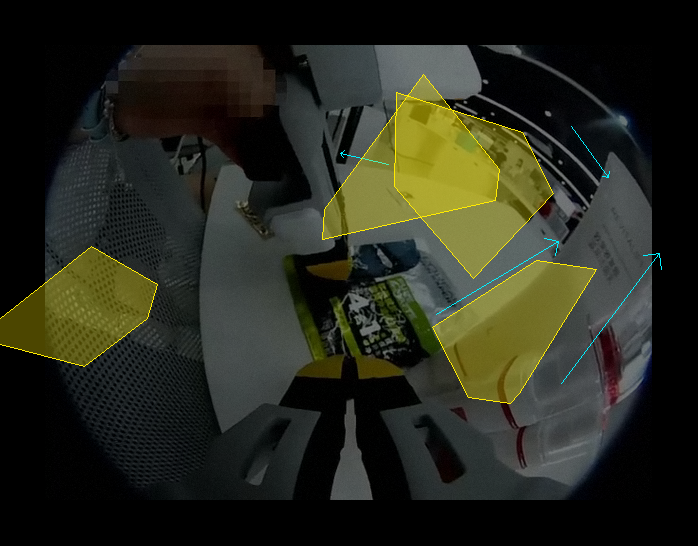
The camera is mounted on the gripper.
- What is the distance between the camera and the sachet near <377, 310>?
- 150 mm
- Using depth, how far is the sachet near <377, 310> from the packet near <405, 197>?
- 222 mm
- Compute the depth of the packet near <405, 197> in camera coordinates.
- 301 mm
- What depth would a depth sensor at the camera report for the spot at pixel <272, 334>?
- 120 mm
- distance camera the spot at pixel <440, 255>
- 226 mm
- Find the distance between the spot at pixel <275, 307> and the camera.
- 132 mm
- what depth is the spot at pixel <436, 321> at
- 158 mm
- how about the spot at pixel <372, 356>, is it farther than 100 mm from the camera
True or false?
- true
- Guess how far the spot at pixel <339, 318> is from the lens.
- 139 mm
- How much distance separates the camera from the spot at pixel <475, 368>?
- 93 mm
